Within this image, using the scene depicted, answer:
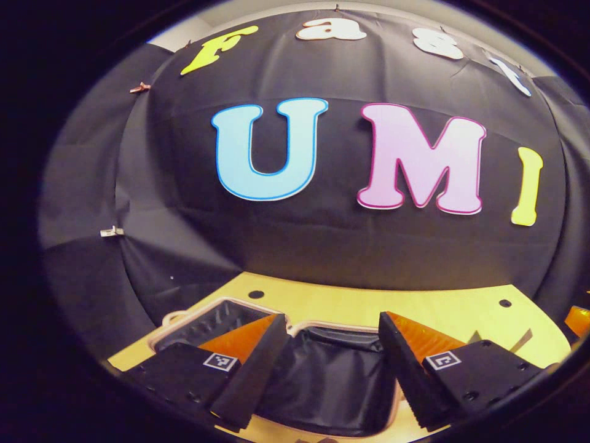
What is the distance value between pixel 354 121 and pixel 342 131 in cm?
4.6

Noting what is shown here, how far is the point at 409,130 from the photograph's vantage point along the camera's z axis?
0.376 m

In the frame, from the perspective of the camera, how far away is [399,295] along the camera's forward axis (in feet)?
1.748

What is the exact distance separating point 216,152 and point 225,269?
0.501 meters

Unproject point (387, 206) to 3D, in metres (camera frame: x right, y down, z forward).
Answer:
(0.227, -0.044, 0.446)

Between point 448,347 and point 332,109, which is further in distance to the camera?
point 332,109

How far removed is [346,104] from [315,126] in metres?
0.107

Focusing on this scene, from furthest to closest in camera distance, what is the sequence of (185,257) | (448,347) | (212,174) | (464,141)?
(185,257), (212,174), (464,141), (448,347)

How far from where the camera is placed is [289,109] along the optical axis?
0.447 m

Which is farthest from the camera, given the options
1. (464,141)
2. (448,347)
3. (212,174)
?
(212,174)

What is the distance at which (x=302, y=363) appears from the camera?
0.304 meters

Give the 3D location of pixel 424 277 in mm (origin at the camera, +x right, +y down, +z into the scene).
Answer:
(390, 196, 482)

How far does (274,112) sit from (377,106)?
27.1 cm

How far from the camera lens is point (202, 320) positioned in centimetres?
39.7

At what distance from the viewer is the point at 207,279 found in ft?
2.389

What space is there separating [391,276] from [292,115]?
23.48 inches

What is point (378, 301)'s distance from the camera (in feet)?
1.728

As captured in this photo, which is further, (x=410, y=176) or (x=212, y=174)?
(x=212, y=174)

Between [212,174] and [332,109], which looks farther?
[212,174]

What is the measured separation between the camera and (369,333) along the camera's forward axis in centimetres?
32.4

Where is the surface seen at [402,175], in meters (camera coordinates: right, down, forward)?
(0.256, -0.132, 0.415)

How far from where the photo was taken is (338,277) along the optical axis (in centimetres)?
59.5

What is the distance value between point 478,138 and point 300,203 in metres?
0.555
